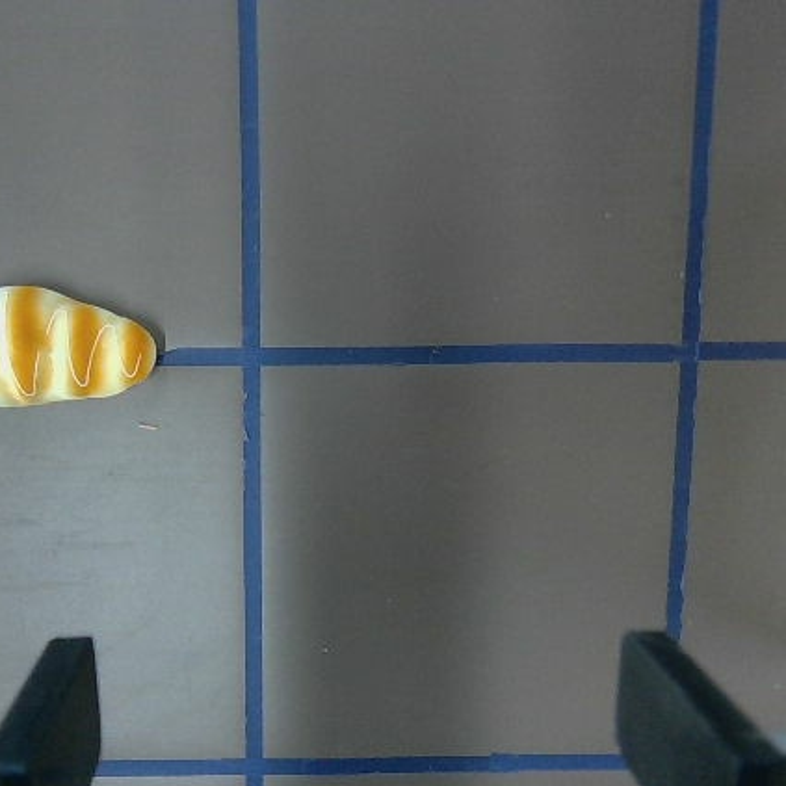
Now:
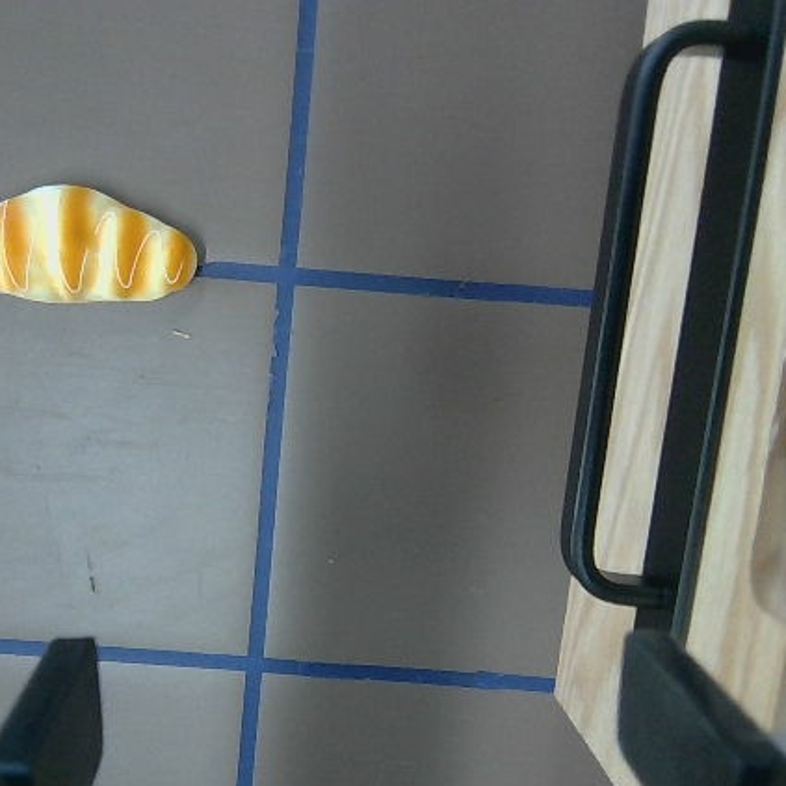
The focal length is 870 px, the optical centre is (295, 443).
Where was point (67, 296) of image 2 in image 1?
[23, 399]
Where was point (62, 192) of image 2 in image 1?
[9, 294]
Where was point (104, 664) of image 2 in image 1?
[96, 779]
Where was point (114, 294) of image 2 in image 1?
[71, 393]
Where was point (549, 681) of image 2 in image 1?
[570, 757]
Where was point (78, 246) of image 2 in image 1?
[30, 348]
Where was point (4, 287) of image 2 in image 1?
out of view
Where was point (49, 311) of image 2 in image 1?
[6, 416]
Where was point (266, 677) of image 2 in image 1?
[268, 779]
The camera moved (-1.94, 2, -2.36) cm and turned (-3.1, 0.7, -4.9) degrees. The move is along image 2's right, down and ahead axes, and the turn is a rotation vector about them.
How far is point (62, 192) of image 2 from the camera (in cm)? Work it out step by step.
Same point in image 1: (9, 294)
Lens distortion: small
Without the rotation = (9, 294) rotated by (3.1, -0.7, 4.9) degrees = (10, 220)
Parallax in x = 10 - 62 = -52 px
Pixels from centre = 10 - 295 = -285 px
Depth = (focal length * move right - pixels from centre * move ahead) / parallax = (870 * (-1.94) - (-285) * (-2.36)) / (-52) = (-1687.8 - 672.6) / (-52) = -2360.4 / (-52) = 45.4 cm
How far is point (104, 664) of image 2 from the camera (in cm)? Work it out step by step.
Same point in image 1: (96, 779)
Lens distortion: small
Without the rotation = (96, 779) rotated by (3.1, -0.7, 4.9) degrees = (63, 709)
Parallax in y = 709 - 664 = 45 px
Pixels from centre = 709 - 443 = 266 px
Depth = (focal length * move down - pixels from centre * move ahead) / parallax = (870 * 2 - 266 * (-2.36)) / 45 = (1740 - (-627.76)) / 45 = 2367.76 / 45 = 52.6 cm
